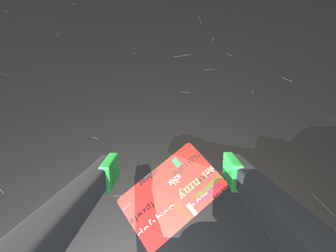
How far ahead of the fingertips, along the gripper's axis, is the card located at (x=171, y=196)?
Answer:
~3.4 cm
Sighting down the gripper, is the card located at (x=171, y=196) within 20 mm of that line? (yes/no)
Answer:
no
